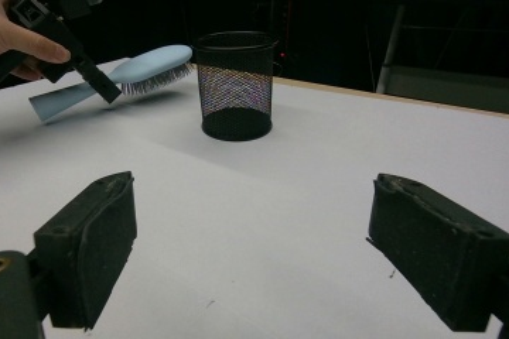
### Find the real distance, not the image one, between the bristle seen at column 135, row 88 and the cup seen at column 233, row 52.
about 188 millimeters

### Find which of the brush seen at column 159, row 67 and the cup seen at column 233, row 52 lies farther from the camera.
the brush

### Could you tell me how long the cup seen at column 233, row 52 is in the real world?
about 127 millimeters

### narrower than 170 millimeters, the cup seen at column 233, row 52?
yes

